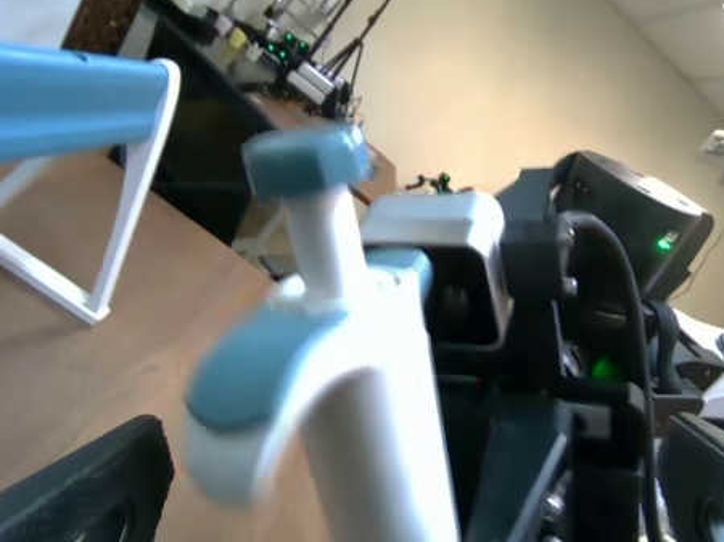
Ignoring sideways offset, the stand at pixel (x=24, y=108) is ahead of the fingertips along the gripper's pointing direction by 9.0 inches.
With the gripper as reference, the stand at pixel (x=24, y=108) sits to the left.
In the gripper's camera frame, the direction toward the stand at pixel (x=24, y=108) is up.
